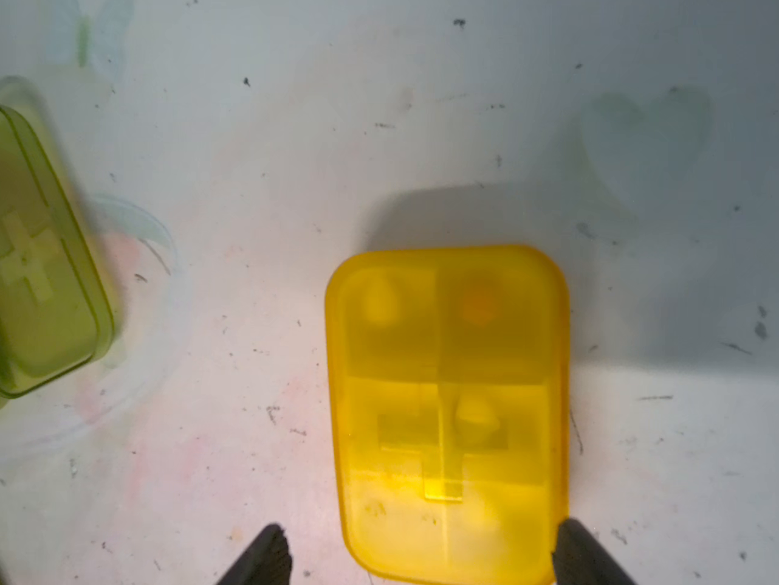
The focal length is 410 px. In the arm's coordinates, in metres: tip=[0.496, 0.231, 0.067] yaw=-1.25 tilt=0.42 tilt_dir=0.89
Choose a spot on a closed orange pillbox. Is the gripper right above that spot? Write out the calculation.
Closed orange pillbox: at (448, 421)
Where the gripper would land: (431, 487)
Error right in the image ≈ 0.005 m
Error up in the image ≈ 0.018 m
Image right, in the arm's axes = (cos(yaw), sin(yaw)) = (cos(-1.25), sin(-1.25)) = (0.315, -0.949)
Image up, in the arm's axes = (-sin(yaw), cos(yaw)) = (0.949, 0.315)
Move = error right · image right + error up · image up = 0.005 · (0.315, -0.949) + 0.018 · (0.949, 0.315) = (0.019, 0.001) m
Goal = tip + move = (0.496, 0.231) + (0.019, 0.001) = (0.515, 0.232) m
Length of the move = √(0.019² + 0.001²) = 0.019 m
Lined up (within 0.02 m)? 0.019 < 0.02, so yes
